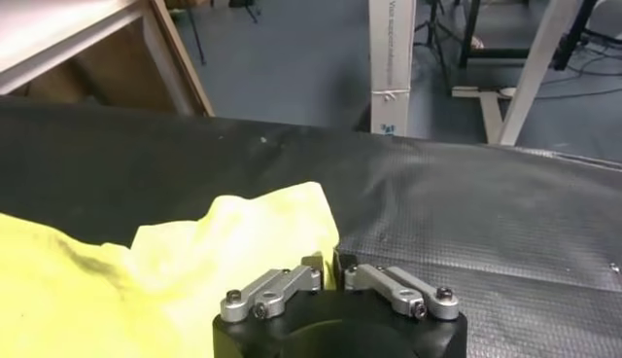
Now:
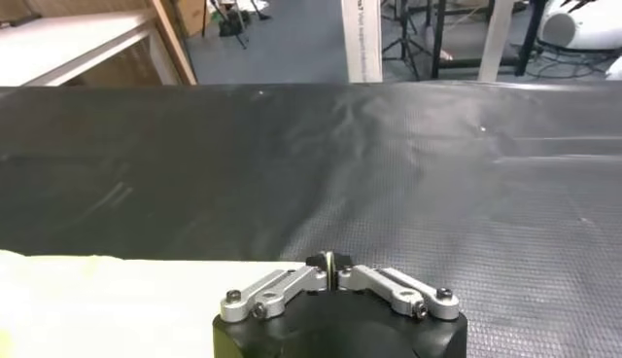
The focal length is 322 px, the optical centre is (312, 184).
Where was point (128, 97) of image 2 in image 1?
[90, 127]
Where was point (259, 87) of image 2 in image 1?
[260, 129]
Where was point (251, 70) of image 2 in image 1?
[261, 48]
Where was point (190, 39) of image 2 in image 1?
[197, 9]
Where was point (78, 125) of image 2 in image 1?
[18, 168]
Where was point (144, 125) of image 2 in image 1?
[100, 183]
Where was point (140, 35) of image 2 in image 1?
[131, 16]
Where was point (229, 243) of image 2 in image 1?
out of view
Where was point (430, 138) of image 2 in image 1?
[524, 276]
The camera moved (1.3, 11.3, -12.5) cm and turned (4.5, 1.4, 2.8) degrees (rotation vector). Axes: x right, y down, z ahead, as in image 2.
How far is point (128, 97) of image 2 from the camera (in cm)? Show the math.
Match in image 1: (90, 127)
Lens distortion: small
Corrected for the turn = (90, 127) rotated by (-4.5, -1.4, -2.8) degrees = (78, 163)
Disparity in y = 163 - 97 = 66 px
Pixels from centre = 163 - 184 = -21 px
Depth = (focal length × move down - pixels from centre × move ahead) / disparity = (322 × 11.3 - (-21) × (-12.5)) / 66 = (3638.6 - 262.5) / 66 = 3376.1 / 66 = 51.2 cm
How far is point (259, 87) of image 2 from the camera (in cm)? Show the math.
Match in image 1: (260, 129)
Lens distortion: small
Corrected for the turn = (260, 129) rotated by (-4.5, -1.4, -2.8) degrees = (250, 157)
Disparity in y = 157 - 87 = 70 px
Pixels from centre = 157 - 184 = -27 px
Depth = (focal length × move down - pixels from centre × move ahead) / disparity = (322 × 11.3 - (-27) × (-12.5)) / 70 = (3638.6 - 337.5) / 70 = 3301.1 / 70 = 47.2 cm
